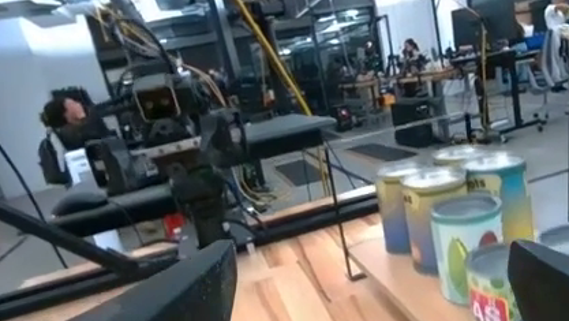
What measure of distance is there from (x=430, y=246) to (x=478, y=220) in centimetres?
9.4

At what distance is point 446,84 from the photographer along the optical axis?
4.43 m

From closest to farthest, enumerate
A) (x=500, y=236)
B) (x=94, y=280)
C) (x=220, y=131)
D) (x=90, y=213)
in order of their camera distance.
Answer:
(x=500, y=236), (x=220, y=131), (x=94, y=280), (x=90, y=213)

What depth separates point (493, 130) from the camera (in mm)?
4324

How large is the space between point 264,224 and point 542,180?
9.618ft

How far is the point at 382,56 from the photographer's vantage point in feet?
15.31

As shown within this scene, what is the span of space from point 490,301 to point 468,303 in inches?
2.56

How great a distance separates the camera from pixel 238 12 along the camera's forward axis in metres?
1.30

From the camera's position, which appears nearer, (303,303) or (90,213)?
(303,303)

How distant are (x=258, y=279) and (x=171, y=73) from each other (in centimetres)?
30.7

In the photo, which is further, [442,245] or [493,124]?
[493,124]

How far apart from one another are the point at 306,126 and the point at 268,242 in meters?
0.45

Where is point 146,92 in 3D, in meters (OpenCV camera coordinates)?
(-0.162, -0.081, 0.555)

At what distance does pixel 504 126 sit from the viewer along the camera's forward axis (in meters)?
4.34

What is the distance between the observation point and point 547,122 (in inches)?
174.96

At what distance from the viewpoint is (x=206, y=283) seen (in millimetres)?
87

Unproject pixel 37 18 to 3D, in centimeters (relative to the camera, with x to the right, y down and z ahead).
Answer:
(-259.6, -150.0, 508.1)

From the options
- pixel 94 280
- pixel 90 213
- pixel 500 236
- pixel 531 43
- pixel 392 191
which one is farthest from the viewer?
pixel 531 43

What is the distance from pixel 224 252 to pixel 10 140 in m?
5.91

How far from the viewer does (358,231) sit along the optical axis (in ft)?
2.41

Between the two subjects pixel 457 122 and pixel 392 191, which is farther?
pixel 457 122

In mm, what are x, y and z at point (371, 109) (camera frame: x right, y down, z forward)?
(956, -544, 4738)

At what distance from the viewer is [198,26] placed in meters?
4.78
